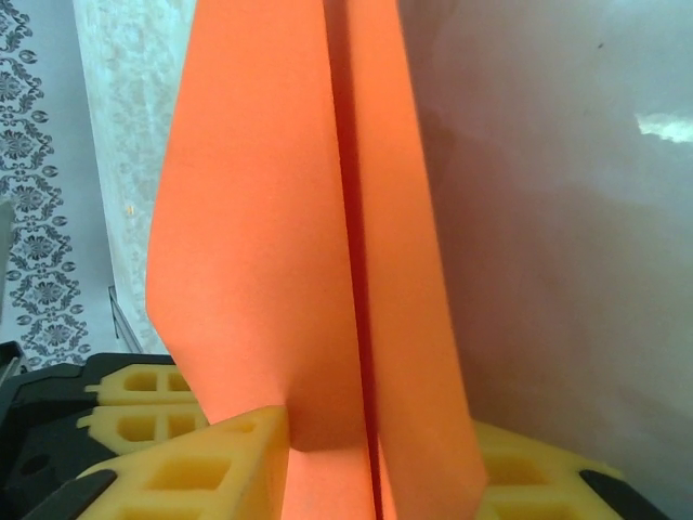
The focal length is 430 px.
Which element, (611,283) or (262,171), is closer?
(611,283)

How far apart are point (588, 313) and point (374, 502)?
2.68 inches

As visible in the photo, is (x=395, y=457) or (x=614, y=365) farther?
(x=395, y=457)

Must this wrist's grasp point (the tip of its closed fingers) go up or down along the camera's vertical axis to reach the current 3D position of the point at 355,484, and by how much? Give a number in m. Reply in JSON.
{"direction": "down", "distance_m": 0.018}

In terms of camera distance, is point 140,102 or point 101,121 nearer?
point 140,102

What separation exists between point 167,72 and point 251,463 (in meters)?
0.208

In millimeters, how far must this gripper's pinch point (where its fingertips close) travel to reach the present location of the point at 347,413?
4

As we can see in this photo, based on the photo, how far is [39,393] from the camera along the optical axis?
11.8 cm

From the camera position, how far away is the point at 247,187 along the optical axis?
93 millimetres

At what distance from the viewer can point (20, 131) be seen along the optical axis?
17.58 inches

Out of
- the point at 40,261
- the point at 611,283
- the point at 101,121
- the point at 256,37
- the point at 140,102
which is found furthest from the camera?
the point at 40,261

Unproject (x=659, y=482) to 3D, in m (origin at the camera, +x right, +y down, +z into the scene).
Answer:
(0.048, 0.033, 0.064)

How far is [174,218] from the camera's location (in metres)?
0.103

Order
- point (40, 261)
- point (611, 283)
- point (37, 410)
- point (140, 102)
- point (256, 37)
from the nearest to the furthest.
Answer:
1. point (611, 283)
2. point (256, 37)
3. point (37, 410)
4. point (140, 102)
5. point (40, 261)

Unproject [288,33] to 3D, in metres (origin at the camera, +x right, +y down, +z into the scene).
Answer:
(-0.011, -0.045, 0.083)

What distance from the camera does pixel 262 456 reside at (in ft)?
0.228

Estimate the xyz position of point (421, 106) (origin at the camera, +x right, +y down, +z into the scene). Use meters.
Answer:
(0.015, -0.033, 0.088)

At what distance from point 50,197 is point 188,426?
1.562 ft

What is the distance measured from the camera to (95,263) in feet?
1.721

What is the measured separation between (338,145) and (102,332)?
58.2 cm

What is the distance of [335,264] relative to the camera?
9.0 centimetres

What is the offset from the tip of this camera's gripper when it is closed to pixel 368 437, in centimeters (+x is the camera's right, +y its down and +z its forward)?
(0.4, 0.4, 0.3)

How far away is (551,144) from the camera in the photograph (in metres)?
0.068

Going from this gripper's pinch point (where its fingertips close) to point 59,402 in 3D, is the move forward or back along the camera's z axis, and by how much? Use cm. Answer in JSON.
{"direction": "forward", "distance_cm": 2.3}

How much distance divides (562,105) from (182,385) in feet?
0.426

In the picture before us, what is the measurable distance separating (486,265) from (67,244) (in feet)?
1.819

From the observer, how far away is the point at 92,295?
53.6 cm
